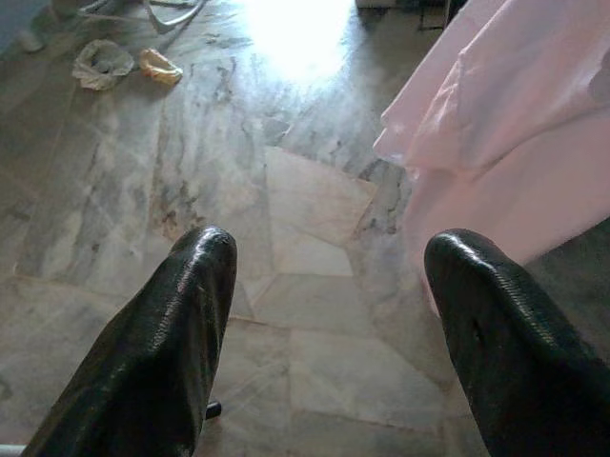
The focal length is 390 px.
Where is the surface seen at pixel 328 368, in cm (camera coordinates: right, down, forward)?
(3.9, 25.4, 69.0)

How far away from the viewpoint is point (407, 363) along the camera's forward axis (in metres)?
0.69

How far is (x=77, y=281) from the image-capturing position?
82.4cm

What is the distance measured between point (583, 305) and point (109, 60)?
1416mm

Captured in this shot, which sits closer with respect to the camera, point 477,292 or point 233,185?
point 477,292

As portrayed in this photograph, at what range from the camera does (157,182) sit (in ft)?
3.11

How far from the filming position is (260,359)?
70.8 centimetres

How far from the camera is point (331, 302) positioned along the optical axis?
0.76 meters

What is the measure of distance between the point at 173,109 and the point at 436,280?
1.13 m

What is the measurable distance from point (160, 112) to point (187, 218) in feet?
1.26

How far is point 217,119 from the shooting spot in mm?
1051

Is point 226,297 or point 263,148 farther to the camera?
point 263,148

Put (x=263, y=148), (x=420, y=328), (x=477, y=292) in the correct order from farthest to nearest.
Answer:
(x=263, y=148) > (x=420, y=328) > (x=477, y=292)

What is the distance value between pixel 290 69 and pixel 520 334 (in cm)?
119.6

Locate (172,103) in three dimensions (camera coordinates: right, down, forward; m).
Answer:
(-0.382, -0.355, 1.100)

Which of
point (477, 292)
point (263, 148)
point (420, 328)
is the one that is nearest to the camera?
point (477, 292)

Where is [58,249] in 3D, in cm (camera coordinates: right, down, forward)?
(-56.1, 5.1, 86.8)

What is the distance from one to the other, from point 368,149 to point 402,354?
49.9cm

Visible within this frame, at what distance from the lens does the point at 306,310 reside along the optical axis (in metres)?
0.75

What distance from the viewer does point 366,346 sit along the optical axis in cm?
70.7

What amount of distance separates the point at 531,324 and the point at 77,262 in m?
0.96

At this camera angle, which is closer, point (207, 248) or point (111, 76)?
point (207, 248)

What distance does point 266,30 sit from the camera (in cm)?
126.5
